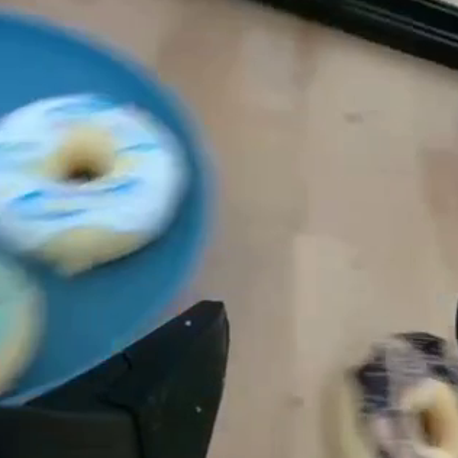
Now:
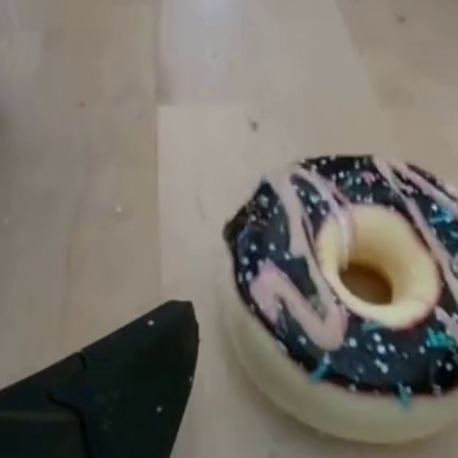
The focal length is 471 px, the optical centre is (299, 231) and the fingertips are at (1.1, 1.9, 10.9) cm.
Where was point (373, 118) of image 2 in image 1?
[433, 281]
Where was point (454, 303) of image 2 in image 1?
out of view
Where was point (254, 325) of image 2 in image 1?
[363, 451]
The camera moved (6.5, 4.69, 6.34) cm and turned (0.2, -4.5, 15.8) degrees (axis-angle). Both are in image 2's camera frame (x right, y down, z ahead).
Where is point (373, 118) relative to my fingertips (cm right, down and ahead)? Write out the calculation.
Same point in image 1: (433, 281)
Lens distortion: small
Without the rotation = (433, 281) rotated by (-0.2, 4.5, -15.8) degrees = (483, 239)
Parallax in y = 239 − 118 = 121 px
Pixels from centre = 239 − 231 = 8 px
Depth = (focal length × move down − pixels from centre × move ahead) / parallax = (471 × 4.69 − 8 × 6.34) / 121 = (2208.99 − 50.72) / 121 = 2158.27 / 121 = 17.8 cm
Right of the camera = (x − centre x) × depth / focal length = (373 − 299) × 17.8 / 471 = 2.8 cm
Down from the camera = (y − centre y) × depth / focal length = (118 − 231) × 17.8 / 471 = -4.3 cm
From the fingertips = (right, down, depth) − fingertips = (2.8, -4.3, 17.8) − (1.1, 1.9, 10.9) = (1.7, -6.2, 6.9) cm
Between the fingers? no
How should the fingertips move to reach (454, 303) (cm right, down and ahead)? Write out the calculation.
Same point in image 1: out of view, so can't triangulate
Depth by eye ≈ 10.1 cm
Right of the camera = (x − centre x) × depth / focal length = (454 − 299) × 10.1 / 471 = 3.3 cm
Down from the camera = (y − centre y) × depth / focal length = (303 − 231) × 10.1 / 471 = 1.5 cm
From the fingertips = (right, down, depth) − fingertips = (3.3, 1.5, 10.1) − (1.1, 1.9, 10.9) = (2.2, -0.4, -0.8) cm
Between the fingers? maybe
